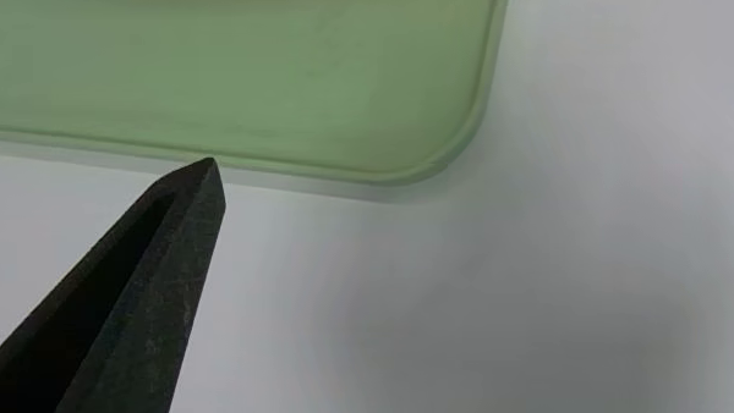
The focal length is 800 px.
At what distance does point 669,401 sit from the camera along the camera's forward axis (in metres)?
0.223

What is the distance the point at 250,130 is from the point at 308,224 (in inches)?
1.75

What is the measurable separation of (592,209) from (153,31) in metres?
0.189

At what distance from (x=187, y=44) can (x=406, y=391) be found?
162 mm

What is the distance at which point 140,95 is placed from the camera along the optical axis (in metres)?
0.320

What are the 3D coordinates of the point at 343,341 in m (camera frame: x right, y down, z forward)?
(-0.007, 0.045, 0.264)

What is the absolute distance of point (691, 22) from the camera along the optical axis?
0.827 ft

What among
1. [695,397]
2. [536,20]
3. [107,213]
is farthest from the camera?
[107,213]

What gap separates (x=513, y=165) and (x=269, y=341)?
10.1 cm

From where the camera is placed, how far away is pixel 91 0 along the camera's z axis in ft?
1.125

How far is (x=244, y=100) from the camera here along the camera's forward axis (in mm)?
303

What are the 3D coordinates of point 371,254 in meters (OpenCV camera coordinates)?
(0.002, 0.016, 0.269)

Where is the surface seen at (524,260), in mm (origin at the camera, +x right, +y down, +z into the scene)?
(50, 17, 249)

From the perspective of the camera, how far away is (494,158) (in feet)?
0.861

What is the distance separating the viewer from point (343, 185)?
0.280 m

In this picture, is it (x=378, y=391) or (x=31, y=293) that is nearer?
(x=378, y=391)

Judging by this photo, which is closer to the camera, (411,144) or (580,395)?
(580,395)

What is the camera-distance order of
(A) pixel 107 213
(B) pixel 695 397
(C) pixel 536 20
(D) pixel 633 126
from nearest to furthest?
(B) pixel 695 397
(D) pixel 633 126
(C) pixel 536 20
(A) pixel 107 213

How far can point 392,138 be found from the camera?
27.7cm

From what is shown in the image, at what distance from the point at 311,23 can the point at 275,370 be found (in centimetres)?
12.8

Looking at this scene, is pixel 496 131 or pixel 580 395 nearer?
pixel 580 395

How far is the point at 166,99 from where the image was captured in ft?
1.033

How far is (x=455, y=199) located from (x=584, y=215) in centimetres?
4.3
